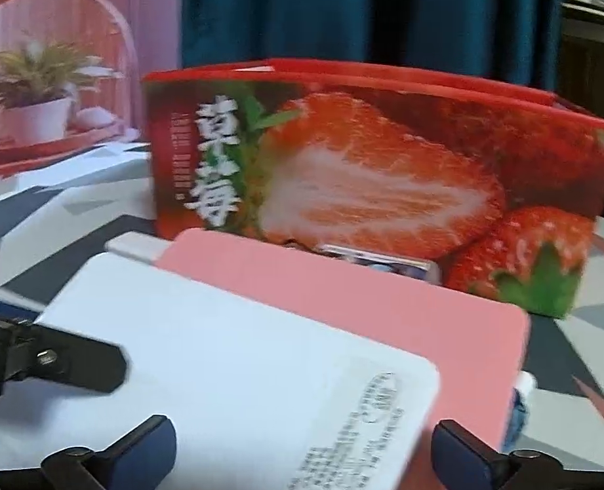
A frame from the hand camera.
- is there an open red strawberry carton here
- yes
- Check whether the distance from the camera to the flat pink box near (380,306) exceeds 0.12 meters.
- yes
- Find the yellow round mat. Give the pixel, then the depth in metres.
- yellow round mat not found
- Which one is closer up, point (28,486) or point (301,412)?
- point (28,486)
